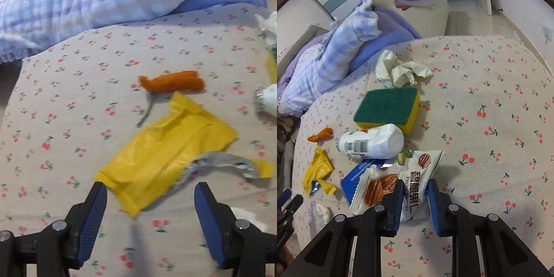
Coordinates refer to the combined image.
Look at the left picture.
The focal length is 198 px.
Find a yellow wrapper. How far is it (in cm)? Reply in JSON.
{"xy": [165, 148], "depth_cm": 17.1}
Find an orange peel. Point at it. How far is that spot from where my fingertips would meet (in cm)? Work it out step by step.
Where the fingertips would meet: at (149, 189), depth ≈ 13.1 cm
Orange peel: at (174, 82), depth ≈ 21.1 cm
Ahead = object depth − fingertip depth = 21.1 − 13.1 = 8.0 cm
Right of the fingertips ≈ 2.7 cm
Down from the fingertips ≈ -9.6 cm
Total distance = √(ahead² + right² + down²) = √(8.0² + 2.7² + (-9.6)²) = 12.8 cm
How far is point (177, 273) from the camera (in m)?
0.13
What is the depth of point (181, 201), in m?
0.16
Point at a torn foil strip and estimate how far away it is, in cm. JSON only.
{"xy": [222, 162], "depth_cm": 16.7}
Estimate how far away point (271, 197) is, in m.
0.15
